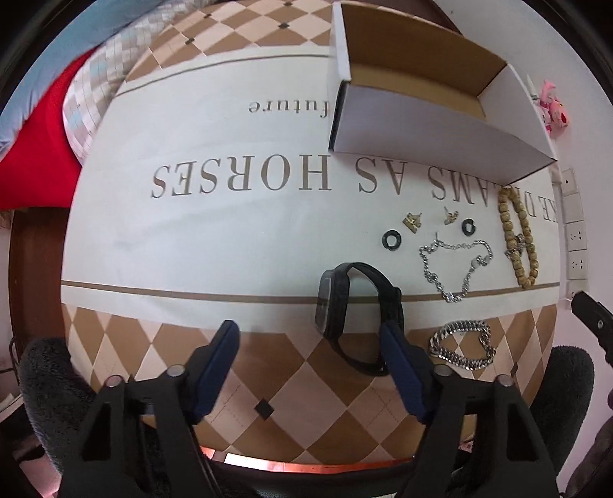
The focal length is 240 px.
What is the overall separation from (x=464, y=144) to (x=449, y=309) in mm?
119

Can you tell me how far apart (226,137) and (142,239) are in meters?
0.103

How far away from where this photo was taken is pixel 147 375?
5.60 inches

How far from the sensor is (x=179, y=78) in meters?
0.163

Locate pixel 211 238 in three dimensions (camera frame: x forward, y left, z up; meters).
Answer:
(0.152, 0.066, 0.015)

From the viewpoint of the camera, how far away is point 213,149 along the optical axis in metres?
0.157

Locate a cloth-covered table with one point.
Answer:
(215, 238)

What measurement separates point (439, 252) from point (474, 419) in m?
0.173

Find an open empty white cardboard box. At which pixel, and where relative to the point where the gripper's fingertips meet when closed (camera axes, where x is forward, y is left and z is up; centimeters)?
(429, 126), offset (-2.0, -7.3, 11.5)

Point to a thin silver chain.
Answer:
(454,264)

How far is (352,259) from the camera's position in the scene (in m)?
0.152

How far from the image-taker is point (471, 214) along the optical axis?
6.18 inches

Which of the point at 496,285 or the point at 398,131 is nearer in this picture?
the point at 398,131

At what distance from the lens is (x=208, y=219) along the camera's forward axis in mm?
153

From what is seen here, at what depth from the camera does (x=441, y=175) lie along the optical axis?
0.159 metres

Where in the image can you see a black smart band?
(354, 310)

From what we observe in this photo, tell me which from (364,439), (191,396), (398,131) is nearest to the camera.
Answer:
(191,396)

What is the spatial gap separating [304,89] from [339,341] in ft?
0.662

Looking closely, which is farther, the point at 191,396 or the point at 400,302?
the point at 400,302

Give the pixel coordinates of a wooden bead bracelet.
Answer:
[517, 238]

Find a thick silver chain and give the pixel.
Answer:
[462, 347]

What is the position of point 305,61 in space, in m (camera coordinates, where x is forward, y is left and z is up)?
(0.165, 0.003, 0.191)

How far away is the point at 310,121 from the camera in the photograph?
16.0 cm
